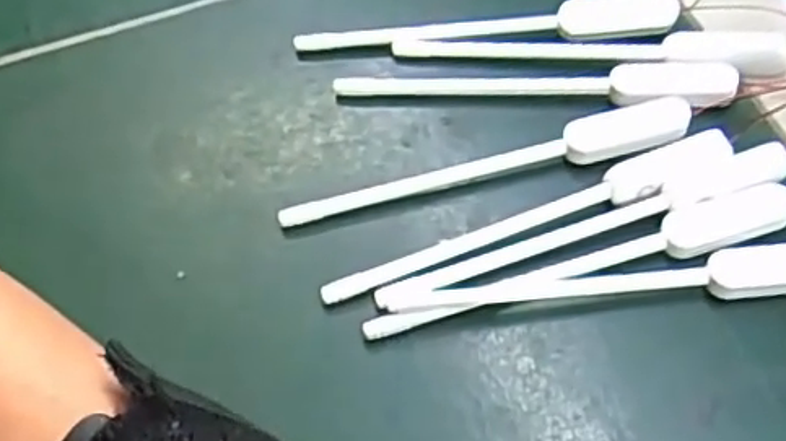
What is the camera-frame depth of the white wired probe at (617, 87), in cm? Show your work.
Edges: (332, 84), (738, 84)
Physical size across the line of sight: about 14.7 cm
Size in the image = 738 - 332 = 406 px
Focal length: about 950 px
Depth = focal length * physical size / size in the image = 950 * 14.7 / 406 = 34.4 cm
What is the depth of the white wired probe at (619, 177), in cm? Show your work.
Edges: (321, 303), (728, 140)
Physical size across the line of sight: about 14.4 cm
Size in the image = sqrt((728 - 321)^2 + (303 - 140)^2) = 438 px
Depth = focal length * physical size / size in the image = 950 * 14.4 / 438 = 31.2 cm
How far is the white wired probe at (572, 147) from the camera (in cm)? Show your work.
Edges: (278, 218), (693, 114)
Physical size across the line of sight: about 14.8 cm
Size in the image = sqrt((693 - 278)^2 + (218 - 114)^2) = 428 px
Depth = focal length * physical size / size in the image = 950 * 14.8 / 428 = 32.9 cm
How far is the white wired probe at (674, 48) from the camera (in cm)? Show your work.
Edges: (392, 53), (785, 53)
Physical size across the line of sight: about 14.8 cm
Size in the image = 785 - 392 = 393 px
Depth = focal length * physical size / size in the image = 950 * 14.8 / 393 = 35.8 cm
